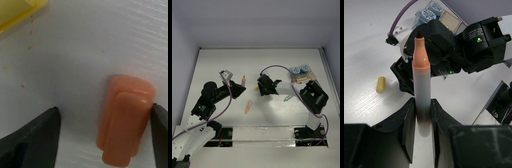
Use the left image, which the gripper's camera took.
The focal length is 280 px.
range to the stubby orange plastic cap at (124, 125):
14 centimetres
approx. length of the stubby orange plastic cap at (124, 125):
5 centimetres
